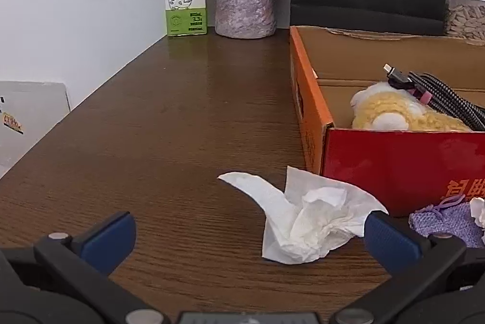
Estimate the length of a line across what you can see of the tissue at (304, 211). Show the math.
True size ≈ 5.4 cm
Edge pixels: (300, 169), (309, 261)
Apparent size = √((309 − 300)² + (261 − 169)²) = 92 px
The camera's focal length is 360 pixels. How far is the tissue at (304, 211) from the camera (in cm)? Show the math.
Depth = focal length × true size / apparent size = 360 × 5.4 / 92 = 21.1 cm
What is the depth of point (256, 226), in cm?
22.7
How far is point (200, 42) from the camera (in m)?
0.583
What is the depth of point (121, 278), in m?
0.187
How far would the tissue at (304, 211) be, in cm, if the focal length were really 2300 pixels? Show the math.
Depth = focal length × true size / apparent size = 2300 × 5.4 / 92 = 135.0 cm
